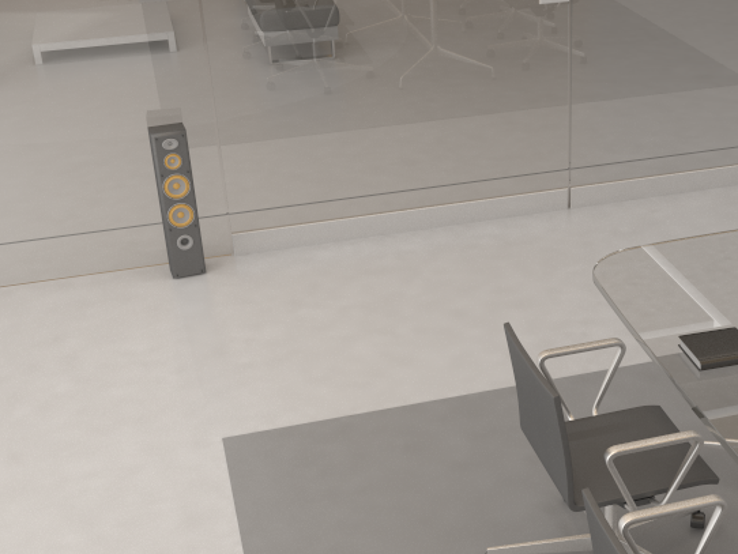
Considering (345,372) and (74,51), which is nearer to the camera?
(345,372)

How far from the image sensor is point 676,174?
6.20 metres

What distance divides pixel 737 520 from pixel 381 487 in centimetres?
119

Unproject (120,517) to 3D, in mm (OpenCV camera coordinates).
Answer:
(-817, 799, 4102)

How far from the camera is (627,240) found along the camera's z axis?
5.77 m

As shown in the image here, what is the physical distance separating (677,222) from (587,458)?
2739 millimetres

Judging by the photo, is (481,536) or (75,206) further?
(75,206)

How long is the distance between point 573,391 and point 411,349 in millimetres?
735

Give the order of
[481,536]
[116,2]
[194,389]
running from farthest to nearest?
1. [116,2]
2. [194,389]
3. [481,536]

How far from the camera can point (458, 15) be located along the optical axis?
5.61 meters

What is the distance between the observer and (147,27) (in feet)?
17.6

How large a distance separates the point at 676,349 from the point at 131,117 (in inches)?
119

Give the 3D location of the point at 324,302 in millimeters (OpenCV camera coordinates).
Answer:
(-192, 115, 5393)

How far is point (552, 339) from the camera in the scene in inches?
195

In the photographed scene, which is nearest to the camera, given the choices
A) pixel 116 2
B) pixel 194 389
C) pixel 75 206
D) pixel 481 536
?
pixel 481 536

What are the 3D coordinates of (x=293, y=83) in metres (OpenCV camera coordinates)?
(-0.34, -0.88, 5.60)

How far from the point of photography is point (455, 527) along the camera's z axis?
3.90 m

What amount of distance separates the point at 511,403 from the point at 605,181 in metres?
1.99

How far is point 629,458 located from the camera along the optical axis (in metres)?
3.45

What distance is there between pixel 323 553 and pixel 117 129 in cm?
249

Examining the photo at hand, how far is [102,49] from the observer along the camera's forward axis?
5.38 meters

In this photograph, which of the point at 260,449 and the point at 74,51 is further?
the point at 74,51

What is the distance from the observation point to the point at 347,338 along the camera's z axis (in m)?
5.09
